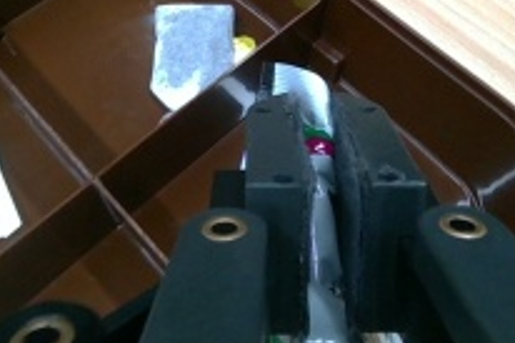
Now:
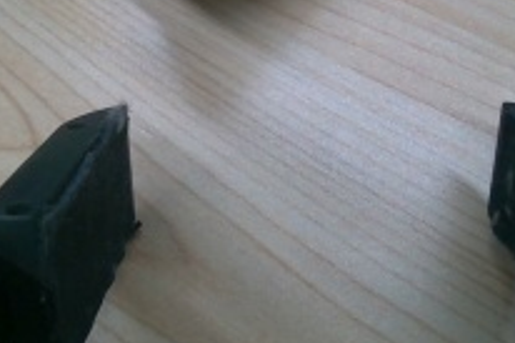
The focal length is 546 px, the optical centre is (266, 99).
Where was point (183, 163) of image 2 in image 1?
out of view
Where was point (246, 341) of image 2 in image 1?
out of view
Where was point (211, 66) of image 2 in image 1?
out of view
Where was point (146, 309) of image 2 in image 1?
out of view
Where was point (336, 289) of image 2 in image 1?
out of view
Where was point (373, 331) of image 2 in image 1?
out of view
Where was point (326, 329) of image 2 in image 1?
out of view
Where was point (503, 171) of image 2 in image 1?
on the gripper
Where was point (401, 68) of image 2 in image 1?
out of view
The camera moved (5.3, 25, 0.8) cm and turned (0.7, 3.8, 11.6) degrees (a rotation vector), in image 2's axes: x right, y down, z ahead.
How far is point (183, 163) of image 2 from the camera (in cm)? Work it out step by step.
Match in image 1: out of view, so can't triangulate
Depth by eye ≈ 11.2 cm
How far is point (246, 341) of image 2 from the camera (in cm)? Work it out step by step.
Match in image 1: out of view, so can't triangulate
Depth by eye ≈ 9.5 cm
